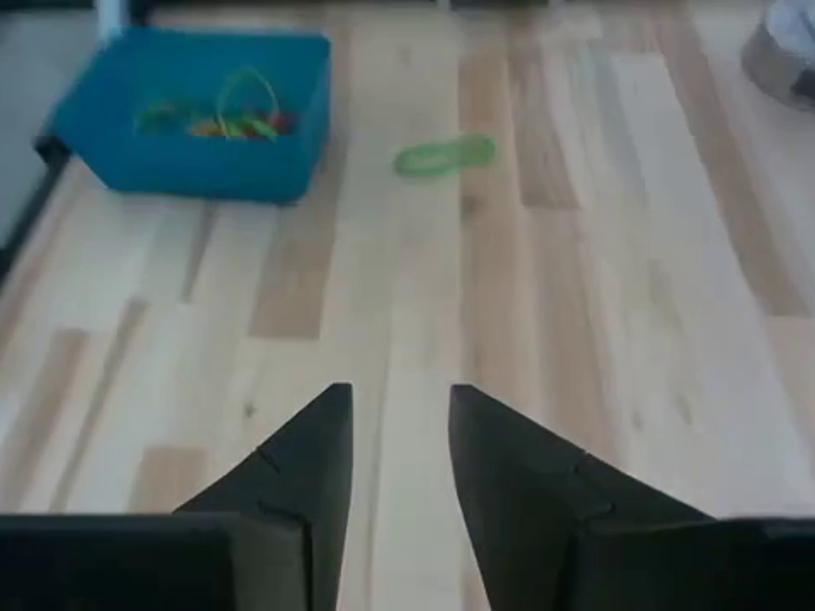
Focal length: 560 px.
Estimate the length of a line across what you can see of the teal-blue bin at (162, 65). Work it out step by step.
Physical size ≈ 19.1 cm
Edges: (59, 106), (328, 120)
Size in the image = √((328 − 59)² + (120 − 106)²) = 269 px
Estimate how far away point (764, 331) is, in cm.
32.5
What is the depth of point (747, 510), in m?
0.273
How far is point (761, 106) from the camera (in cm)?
42.9
